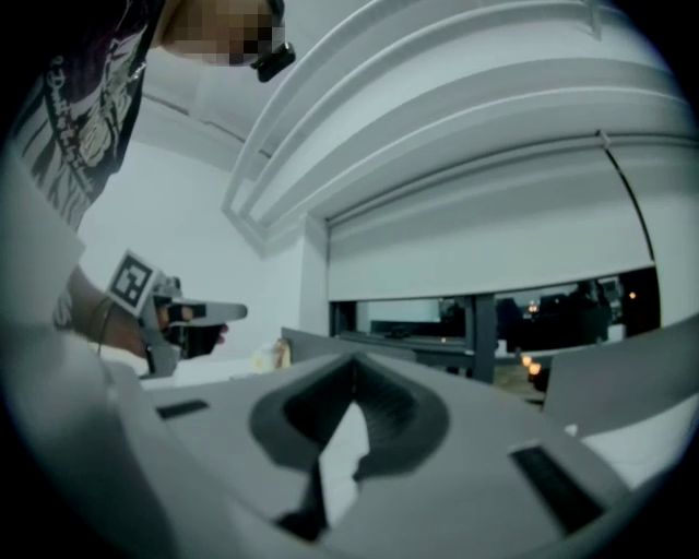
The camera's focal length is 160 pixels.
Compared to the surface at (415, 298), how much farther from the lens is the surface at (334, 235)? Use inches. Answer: 17.6 in
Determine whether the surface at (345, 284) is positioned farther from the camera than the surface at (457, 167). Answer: yes
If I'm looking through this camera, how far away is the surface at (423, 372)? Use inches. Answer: 3.1 in
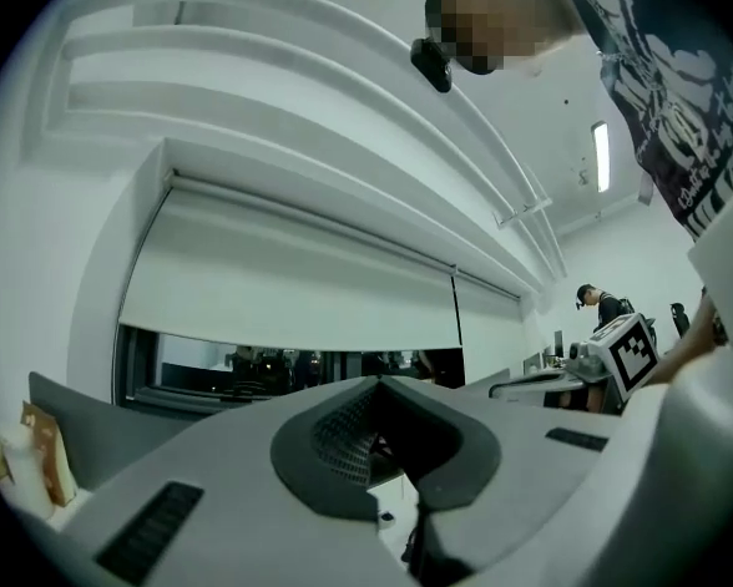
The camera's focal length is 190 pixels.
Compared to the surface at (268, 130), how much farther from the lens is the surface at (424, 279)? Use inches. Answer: 24.0 in
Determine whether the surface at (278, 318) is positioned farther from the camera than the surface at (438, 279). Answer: no
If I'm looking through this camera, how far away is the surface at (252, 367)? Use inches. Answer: 25.7 in
